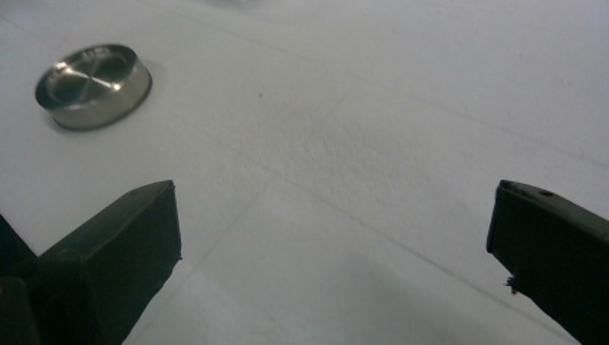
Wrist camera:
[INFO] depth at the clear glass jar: not found
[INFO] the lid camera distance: 21.3 centimeters
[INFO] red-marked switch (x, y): no red-marked switch in view
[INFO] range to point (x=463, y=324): 12.9 centimeters
